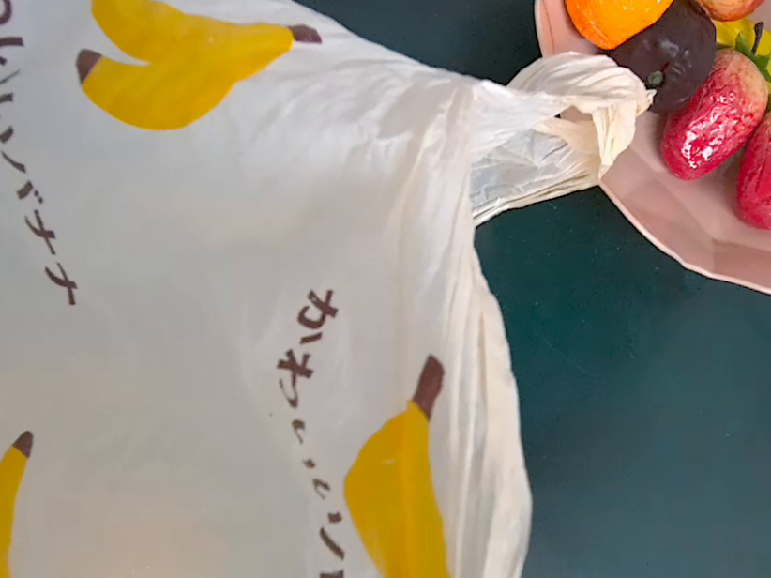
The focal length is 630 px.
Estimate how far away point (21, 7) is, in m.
0.144
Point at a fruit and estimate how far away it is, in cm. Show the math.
Location: (711, 114)
Edges: (690, 100), (745, 144)
Size in pixels = sqrt((745 - 690)^2 + (144 - 100)^2) = 70 px
Real size ≈ 4.0 cm
Depth = focal length * real size / size in pixels = 630 * 4.0 / 70 = 36.0 cm
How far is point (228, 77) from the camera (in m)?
0.134
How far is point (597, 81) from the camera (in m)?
0.164
